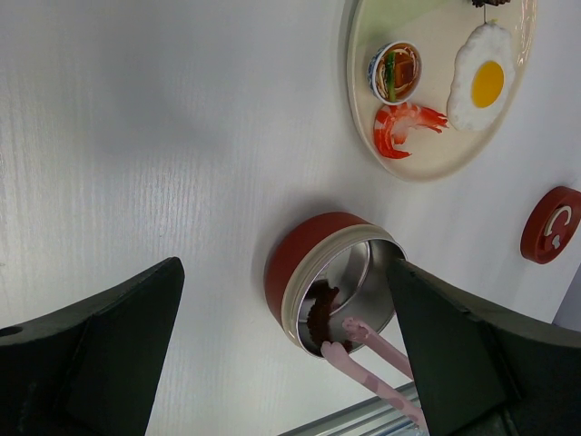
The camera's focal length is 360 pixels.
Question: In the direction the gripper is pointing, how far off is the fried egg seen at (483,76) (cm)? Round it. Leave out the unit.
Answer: 22

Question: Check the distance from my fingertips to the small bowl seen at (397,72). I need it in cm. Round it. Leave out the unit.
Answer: 17

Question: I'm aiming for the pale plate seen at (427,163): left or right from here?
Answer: right

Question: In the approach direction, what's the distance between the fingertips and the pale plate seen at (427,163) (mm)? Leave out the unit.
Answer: 171

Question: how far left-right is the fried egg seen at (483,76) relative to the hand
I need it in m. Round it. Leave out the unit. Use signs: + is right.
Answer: +0.17

